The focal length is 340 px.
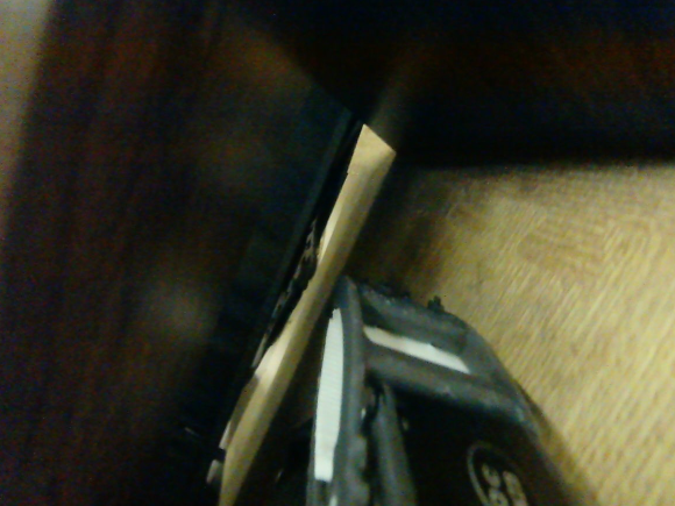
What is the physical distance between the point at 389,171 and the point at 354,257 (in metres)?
0.078

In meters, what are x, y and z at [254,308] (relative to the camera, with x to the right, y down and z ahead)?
(-0.121, 0.078, 0.508)

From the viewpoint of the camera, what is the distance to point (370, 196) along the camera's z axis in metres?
0.315

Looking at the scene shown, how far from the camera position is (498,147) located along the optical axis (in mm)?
148

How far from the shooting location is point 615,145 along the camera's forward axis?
9.9 cm

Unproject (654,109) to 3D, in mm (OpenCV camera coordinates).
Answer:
(72, -33, 79)

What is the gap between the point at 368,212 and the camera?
11.99 inches

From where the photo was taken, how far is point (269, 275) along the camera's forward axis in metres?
0.504

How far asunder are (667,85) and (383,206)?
201mm

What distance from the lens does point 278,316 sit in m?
0.470

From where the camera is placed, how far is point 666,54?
0.211ft

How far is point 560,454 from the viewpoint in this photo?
86mm

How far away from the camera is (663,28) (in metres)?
0.060

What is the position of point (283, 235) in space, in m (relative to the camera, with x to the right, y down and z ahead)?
(-0.078, -0.027, 0.495)
